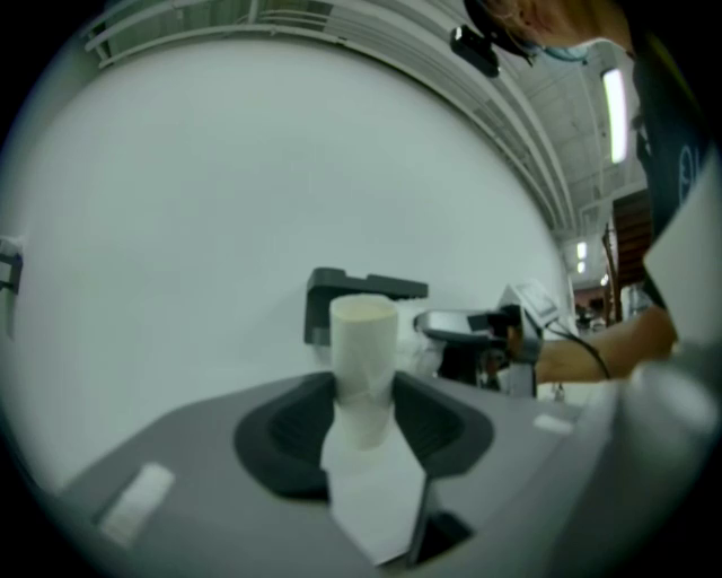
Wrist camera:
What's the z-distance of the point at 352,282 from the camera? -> Somewhere near 7.6 in.
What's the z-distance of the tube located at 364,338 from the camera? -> Somewhere near 3.1 in.
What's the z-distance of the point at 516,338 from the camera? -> Somewhere near 5.5 in.
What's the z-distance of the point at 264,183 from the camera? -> Somewhere near 10.0 in.
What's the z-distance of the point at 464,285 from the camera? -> Somewhere near 17.1 in.
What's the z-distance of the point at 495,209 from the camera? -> Somewhere near 26.3 in.
